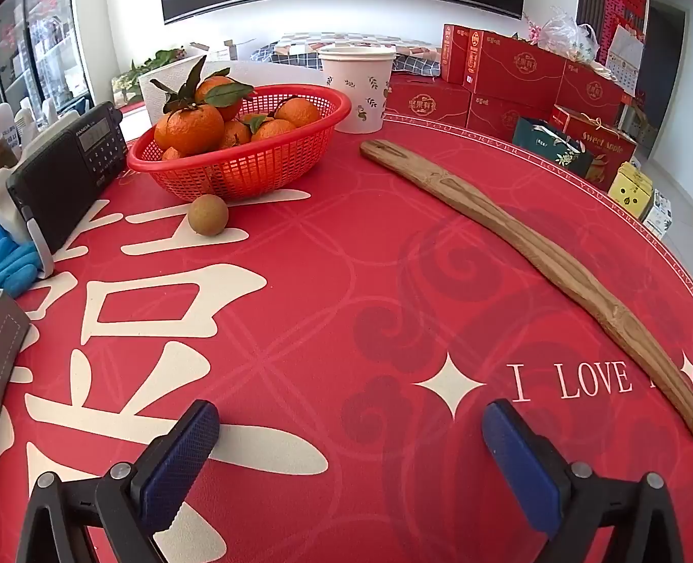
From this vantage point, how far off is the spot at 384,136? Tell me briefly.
The z-distance from the camera to the spot at 384,136 is 277 millimetres.

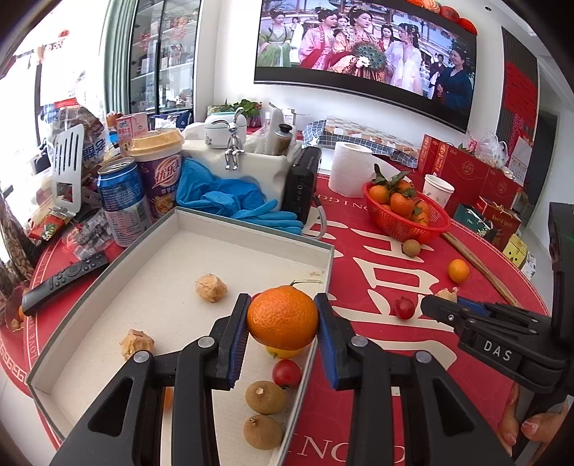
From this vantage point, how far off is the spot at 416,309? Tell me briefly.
The z-distance from the camera to the spot at 416,309 is 214 millimetres.

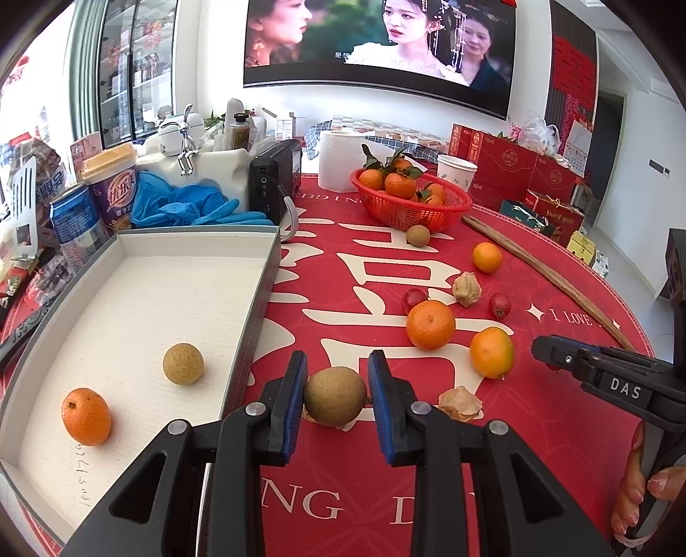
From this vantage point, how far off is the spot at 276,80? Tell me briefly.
The z-distance from the camera to the spot at 276,80 is 1306 millimetres.

